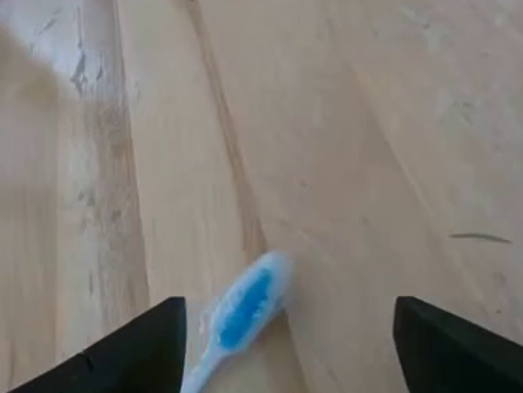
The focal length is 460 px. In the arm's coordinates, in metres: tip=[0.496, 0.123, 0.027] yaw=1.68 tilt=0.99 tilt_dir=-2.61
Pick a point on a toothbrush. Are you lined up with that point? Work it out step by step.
Toothbrush: at (248, 305)
Going straight down, the gripper lands at: (321, 334)
Error right in the picture: about -0.017 m
Error up in the picture: about 0.008 m
Picture right, in the arm's axes = (cos(yaw), sin(yaw)) = (cos(1.68), sin(1.68)) = (-0.109, 0.994)
Picture up, in the arm's axes = (-sin(yaw), cos(yaw)) = (-0.994, -0.109)
Move = error right * picture right + error up * picture up = -0.017 * (-0.109, 0.994) + 0.008 * (-0.994, -0.109) = (-0.006, -0.018) m
Target = tip + move = (0.496, 0.123) + (-0.006, -0.018) = (0.490, 0.105) m
Length of the move = sqrt((-0.006)^2 + (-0.018)^2) = 0.019 m
Lined up (within 0.02 m)? 0.019 < 0.02, so yes
